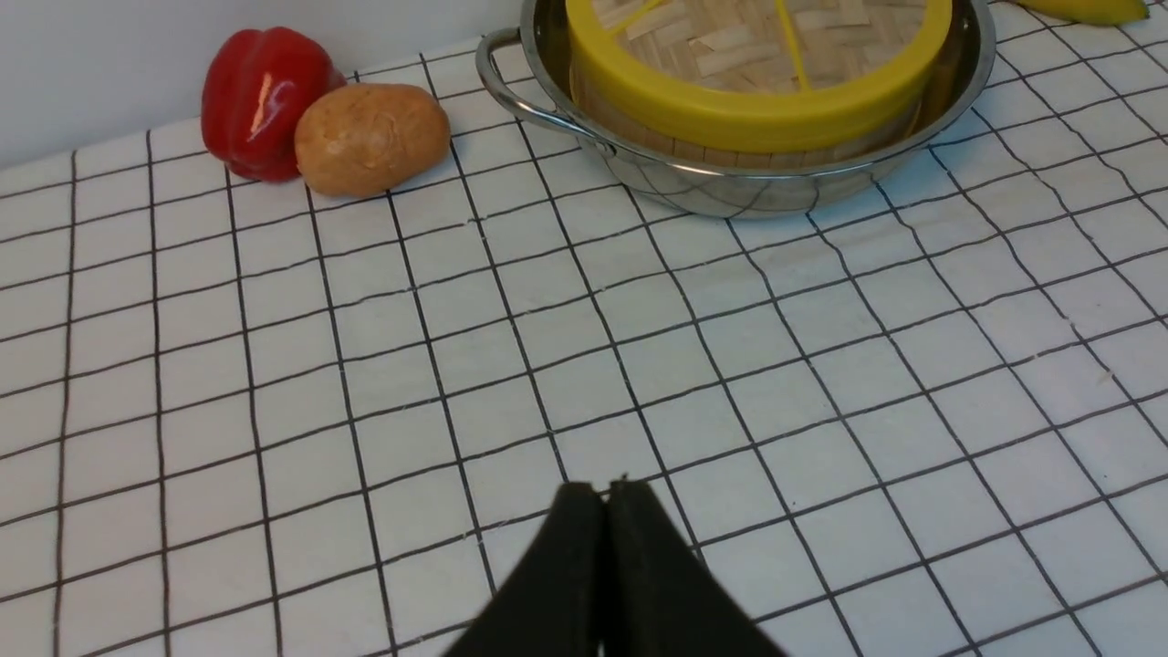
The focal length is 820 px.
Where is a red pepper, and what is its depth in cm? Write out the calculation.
Pixel: (274, 71)
Endpoints: (208, 73), (299, 119)
Size in the image = sqrt((299 - 208)^2 + (119 - 73)^2) = 102 px
True size: about 6.4 cm
Depth = focal length * true size / size in the image = 820 * 6.4 / 102 = 51.5 cm
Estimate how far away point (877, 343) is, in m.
0.434
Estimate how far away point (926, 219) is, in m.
0.481
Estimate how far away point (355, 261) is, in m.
0.480
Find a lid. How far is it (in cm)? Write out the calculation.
Pixel: (764, 76)
Endpoints: (588, 76), (926, 76)
Size in the image = 926 - 588 = 338 px
True size: about 17.7 cm
Depth = focal length * true size / size in the image = 820 * 17.7 / 338 = 42.9 cm
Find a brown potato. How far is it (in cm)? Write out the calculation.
Pixel: (375, 126)
Endpoints: (295, 140), (449, 140)
Size in the image = 449 - 295 = 154 px
True size: about 8.7 cm
Depth = focal length * true size / size in the image = 820 * 8.7 / 154 = 46.3 cm
